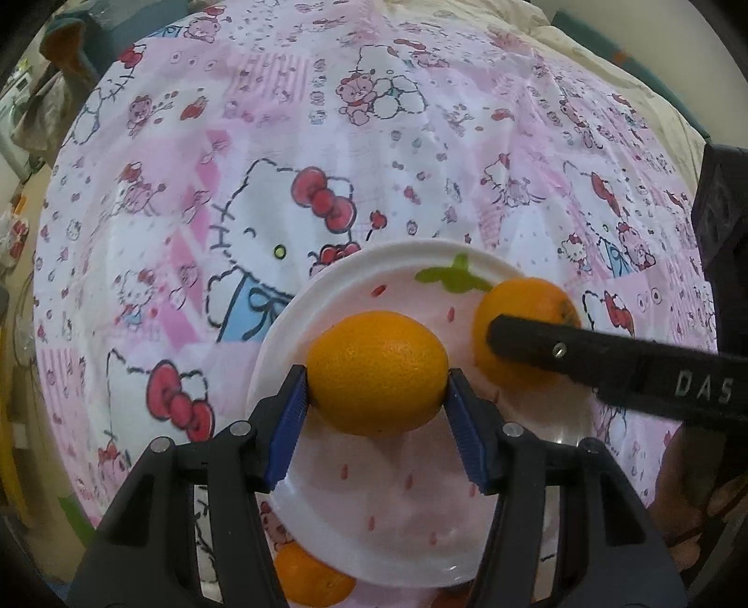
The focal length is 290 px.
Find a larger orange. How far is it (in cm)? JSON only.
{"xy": [377, 370], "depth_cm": 9.9}
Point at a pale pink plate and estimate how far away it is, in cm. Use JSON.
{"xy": [393, 511], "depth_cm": 12.5}
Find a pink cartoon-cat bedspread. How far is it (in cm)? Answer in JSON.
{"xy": [253, 144], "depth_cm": 18.6}
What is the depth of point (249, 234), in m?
0.16
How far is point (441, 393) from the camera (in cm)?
10.8
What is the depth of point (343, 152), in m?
0.20
